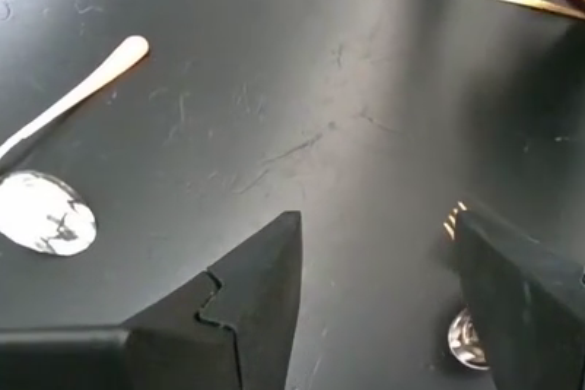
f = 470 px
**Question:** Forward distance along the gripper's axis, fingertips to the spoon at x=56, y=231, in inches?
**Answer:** Moving straight along its axis, the tool tip reaches the level of the spoon at x=56, y=231 after 5.9 inches.

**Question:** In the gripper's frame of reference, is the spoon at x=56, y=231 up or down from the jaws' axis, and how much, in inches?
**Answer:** The TCP, moving up or down in the end effector's frame to center on the spoon at x=56, y=231, needs to go 3.4 inches down.

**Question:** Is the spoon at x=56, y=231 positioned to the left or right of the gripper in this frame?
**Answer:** Relative to my fingers, the spoon at x=56, y=231 is on my left.

